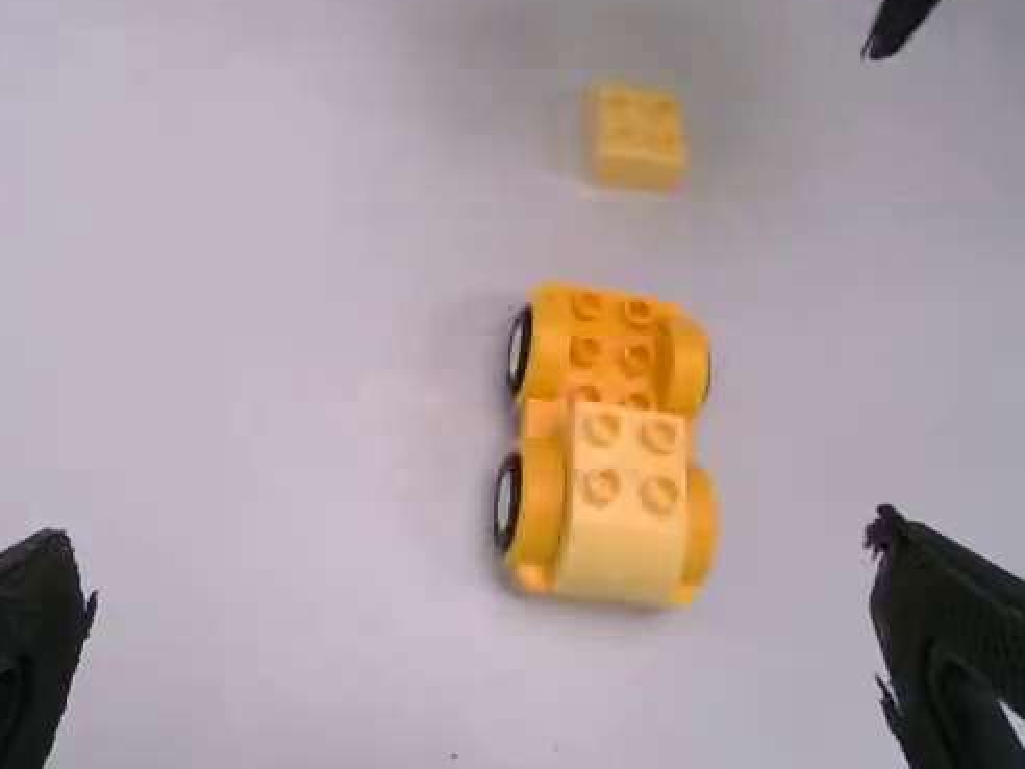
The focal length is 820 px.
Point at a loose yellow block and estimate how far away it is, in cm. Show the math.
Location: (640, 134)
Edges: (636, 86), (636, 188)
Size in the image = 188 - 86 = 102 px
Actual size: about 4.1 cm
Depth = focal length * actual size / size in the image = 820 * 4.1 / 102 = 33.0 cm
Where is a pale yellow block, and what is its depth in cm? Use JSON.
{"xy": [630, 499], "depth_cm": 21.6}
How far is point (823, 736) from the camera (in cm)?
23.1
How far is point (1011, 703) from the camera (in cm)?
7.1
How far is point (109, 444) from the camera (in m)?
0.239
